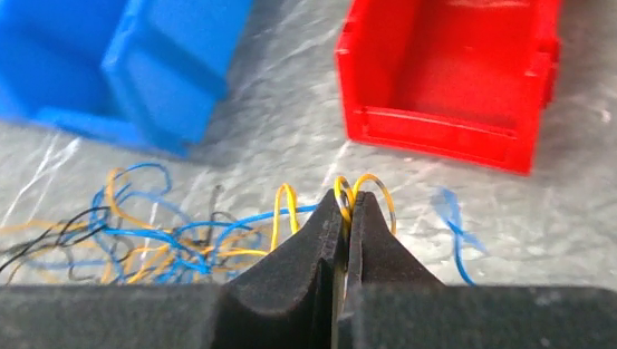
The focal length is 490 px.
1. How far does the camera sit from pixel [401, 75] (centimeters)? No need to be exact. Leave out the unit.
35
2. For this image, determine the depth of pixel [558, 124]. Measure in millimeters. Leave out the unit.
293
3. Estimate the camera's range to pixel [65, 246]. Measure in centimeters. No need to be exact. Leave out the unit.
45
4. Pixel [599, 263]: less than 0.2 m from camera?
no
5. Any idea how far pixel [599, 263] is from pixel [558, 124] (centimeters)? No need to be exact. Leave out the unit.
9
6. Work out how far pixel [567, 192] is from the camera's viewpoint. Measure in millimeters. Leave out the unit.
281
